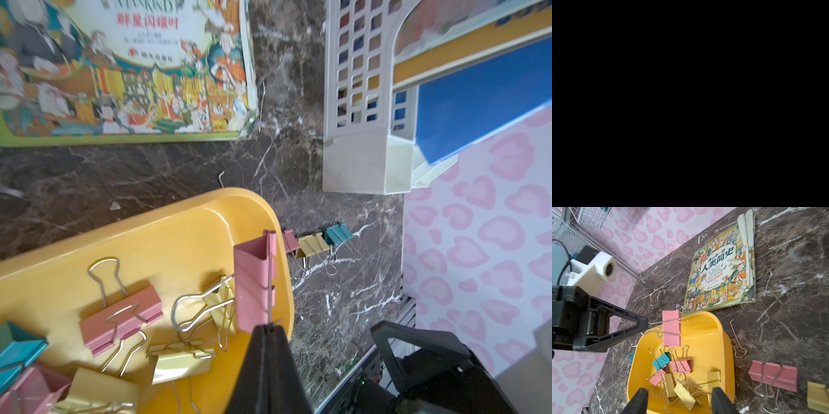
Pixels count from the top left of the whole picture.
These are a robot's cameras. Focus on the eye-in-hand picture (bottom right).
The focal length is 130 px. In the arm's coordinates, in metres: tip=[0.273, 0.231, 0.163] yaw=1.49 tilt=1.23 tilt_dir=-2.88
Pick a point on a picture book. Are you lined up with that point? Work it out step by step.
Picture book: pixel (720, 272)
Where the gripper would land if it went straight down: (750, 408)
Gap right in the image ≈ 0.016 m, after correcting for the viewing angle (in raw pixels, the point is left of the landing spot)
Gap up in the image ≈ 0.265 m
Image right, in the arm's axes = (cos(yaw), sin(yaw)) = (cos(1.49), sin(1.49)) = (0.081, 0.997)
Image up, in the arm's axes = (-sin(yaw), cos(yaw)) = (-0.997, 0.081)
Move = gap right × image right + gap up × image up = 0.016 × (0.081, 0.997) + 0.265 × (-0.997, 0.081) = (-0.263, 0.037) m
Goal = tip + move = (0.273, 0.231) + (-0.263, 0.037) = (0.010, 0.268) m
Distance to move = √((-0.263)² + 0.037²) = 0.266 m
Lined up (within 0.02 m)? 0.266 ≥ 0.02, so no
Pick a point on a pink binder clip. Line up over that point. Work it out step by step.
Pink binder clip: pixel (671, 328)
Where the gripper would land if it went straight down: (750, 408)
Gap right in the image ≈ -0.047 m
Gap up in the image ≈ 0.093 m
Image right, in the arm's axes = (cos(yaw), sin(yaw)) = (cos(1.49), sin(1.49)) = (0.081, 0.997)
Image up, in the arm's axes = (-sin(yaw), cos(yaw)) = (-0.997, 0.081)
Move = gap right × image right + gap up × image up = -0.047 × (0.081, 0.997) + 0.093 × (-0.997, 0.081) = (-0.097, -0.039) m
Goal = tip + move = (0.273, 0.231) + (-0.097, -0.039) = (0.176, 0.192) m
Distance to move = √((-0.097)² + (-0.039)²) = 0.105 m
Lined up to begin with (within 0.02 m)? 0.105 ≥ 0.02, so no
